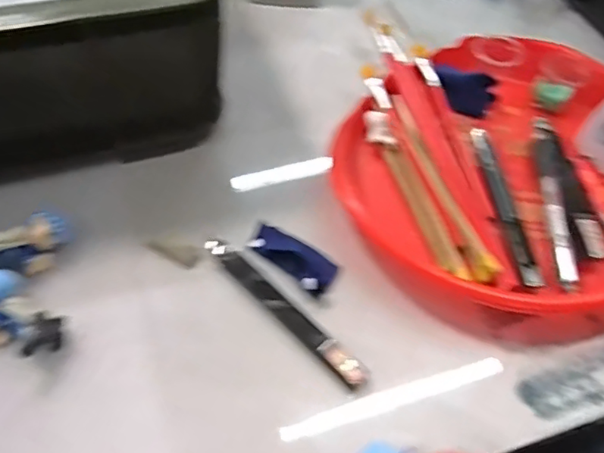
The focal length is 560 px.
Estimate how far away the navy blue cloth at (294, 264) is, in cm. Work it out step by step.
Edge pixels: (256, 227), (331, 286)
Real span across the line of sight ≈ 6.3 cm
Span in the image = √((331 - 256)² + (286 - 227)²) = 95 px
Depth = focal length × real span / span in the image = 560 × 6.3 / 95 = 37.1 cm
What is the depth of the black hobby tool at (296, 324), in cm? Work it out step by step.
Edge pixels: (210, 239), (365, 386)
Real span across the line of sight ≈ 13.6 cm
Span in the image = √((365 - 210)² + (386 - 239)²) = 214 px
Depth = focal length × real span / span in the image = 560 × 13.6 / 214 = 35.6 cm
